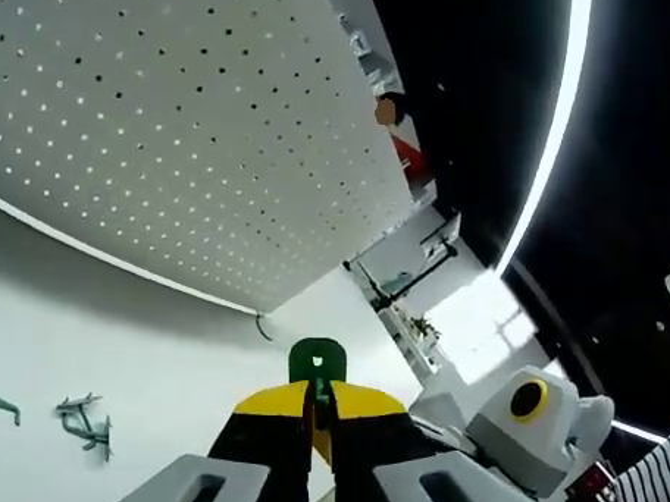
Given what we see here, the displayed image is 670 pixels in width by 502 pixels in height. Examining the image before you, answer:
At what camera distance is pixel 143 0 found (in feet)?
0.460

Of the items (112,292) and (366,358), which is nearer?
(112,292)

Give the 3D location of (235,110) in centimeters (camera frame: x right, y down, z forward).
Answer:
(-9.3, -13.3, 26.3)

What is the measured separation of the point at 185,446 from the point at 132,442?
2.57 inches

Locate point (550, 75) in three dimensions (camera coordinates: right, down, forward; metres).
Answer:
(1.728, -1.339, 1.715)

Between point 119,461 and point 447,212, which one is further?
point 447,212

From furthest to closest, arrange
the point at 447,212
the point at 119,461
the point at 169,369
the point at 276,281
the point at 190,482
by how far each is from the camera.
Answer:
the point at 447,212, the point at 276,281, the point at 169,369, the point at 119,461, the point at 190,482

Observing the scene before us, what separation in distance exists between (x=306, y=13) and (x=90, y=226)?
311 mm

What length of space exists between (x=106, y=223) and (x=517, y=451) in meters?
0.408

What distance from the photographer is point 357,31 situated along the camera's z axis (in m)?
2.212

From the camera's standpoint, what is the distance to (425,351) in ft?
11.375

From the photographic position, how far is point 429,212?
5.347 meters

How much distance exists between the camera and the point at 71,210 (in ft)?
0.772

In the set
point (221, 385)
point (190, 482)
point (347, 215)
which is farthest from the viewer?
point (347, 215)

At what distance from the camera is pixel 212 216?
35.1 cm

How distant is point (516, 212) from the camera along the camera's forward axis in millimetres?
3536

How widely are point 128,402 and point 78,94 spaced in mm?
283

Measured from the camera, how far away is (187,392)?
1.006 feet

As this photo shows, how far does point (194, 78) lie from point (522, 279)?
18.002 ft

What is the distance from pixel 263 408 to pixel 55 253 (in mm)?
317

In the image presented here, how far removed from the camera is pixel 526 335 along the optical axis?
4.403 meters

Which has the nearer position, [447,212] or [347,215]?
[347,215]

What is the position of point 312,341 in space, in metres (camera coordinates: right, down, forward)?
(-0.009, 0.037, 0.124)
